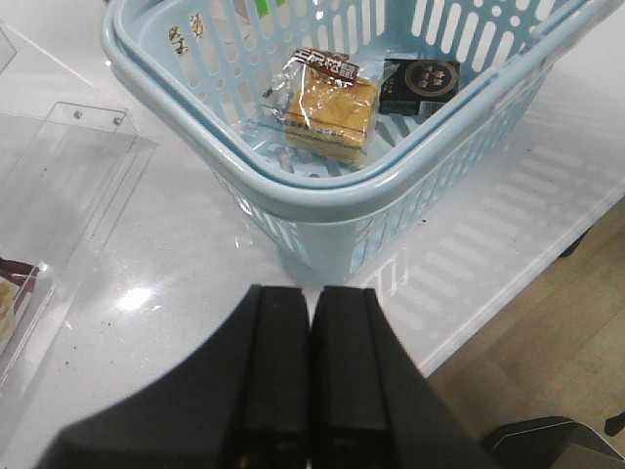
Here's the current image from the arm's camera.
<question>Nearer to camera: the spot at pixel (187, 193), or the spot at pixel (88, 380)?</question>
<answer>The spot at pixel (88, 380)</answer>
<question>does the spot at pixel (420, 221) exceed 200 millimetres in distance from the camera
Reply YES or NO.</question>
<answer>YES</answer>
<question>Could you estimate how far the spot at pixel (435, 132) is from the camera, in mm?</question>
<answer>237 millimetres</answer>
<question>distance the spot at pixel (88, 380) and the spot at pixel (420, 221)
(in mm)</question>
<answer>295 millimetres</answer>
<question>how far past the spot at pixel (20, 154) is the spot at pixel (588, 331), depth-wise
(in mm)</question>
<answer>575 millimetres</answer>
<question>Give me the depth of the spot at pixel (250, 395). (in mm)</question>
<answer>76 millimetres</answer>
